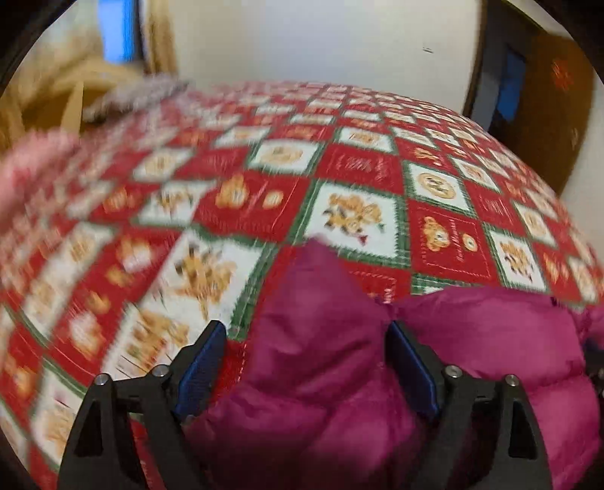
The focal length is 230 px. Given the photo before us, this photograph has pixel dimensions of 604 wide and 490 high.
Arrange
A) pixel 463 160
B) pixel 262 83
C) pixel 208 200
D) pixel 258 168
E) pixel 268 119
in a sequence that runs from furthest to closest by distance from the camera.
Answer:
pixel 262 83, pixel 268 119, pixel 463 160, pixel 258 168, pixel 208 200

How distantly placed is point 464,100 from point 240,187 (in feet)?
7.376

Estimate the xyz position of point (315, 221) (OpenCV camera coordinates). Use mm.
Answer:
(8, -30, 179)

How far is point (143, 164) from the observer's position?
270 millimetres

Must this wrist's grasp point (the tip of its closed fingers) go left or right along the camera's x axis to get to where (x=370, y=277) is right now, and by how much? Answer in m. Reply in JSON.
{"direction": "right", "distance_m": 0.043}

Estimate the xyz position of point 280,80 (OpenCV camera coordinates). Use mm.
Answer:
(-192, -1429, 1437)

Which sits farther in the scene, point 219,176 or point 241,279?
point 219,176

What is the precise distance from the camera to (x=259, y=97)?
534mm

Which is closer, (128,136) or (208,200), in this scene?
(208,200)

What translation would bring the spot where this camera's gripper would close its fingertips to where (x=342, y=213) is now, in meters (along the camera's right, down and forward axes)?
(0.031, -0.072, 0.055)

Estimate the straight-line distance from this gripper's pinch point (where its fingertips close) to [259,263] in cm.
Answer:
4.8

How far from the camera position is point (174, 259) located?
149mm

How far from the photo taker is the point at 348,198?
19.9cm

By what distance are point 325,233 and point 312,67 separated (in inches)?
73.93

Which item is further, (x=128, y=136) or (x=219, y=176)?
(x=128, y=136)

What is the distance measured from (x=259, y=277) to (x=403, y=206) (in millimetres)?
144

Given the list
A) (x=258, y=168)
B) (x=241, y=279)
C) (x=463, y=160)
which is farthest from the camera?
(x=463, y=160)

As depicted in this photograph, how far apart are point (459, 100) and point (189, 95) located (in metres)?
2.036

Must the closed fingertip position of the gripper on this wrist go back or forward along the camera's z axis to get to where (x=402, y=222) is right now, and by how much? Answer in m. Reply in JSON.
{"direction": "forward", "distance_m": 0.053}

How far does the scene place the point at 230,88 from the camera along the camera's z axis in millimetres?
765

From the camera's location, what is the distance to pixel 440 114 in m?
0.599

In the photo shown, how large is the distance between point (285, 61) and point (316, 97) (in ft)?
4.411

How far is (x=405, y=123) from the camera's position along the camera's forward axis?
1.356ft

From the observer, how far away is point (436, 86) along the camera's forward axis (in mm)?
1286

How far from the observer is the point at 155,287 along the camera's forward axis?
0.136 meters

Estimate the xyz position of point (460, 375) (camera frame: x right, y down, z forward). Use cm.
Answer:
(5.5, 4.1, 6.2)

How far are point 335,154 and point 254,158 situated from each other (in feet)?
0.312
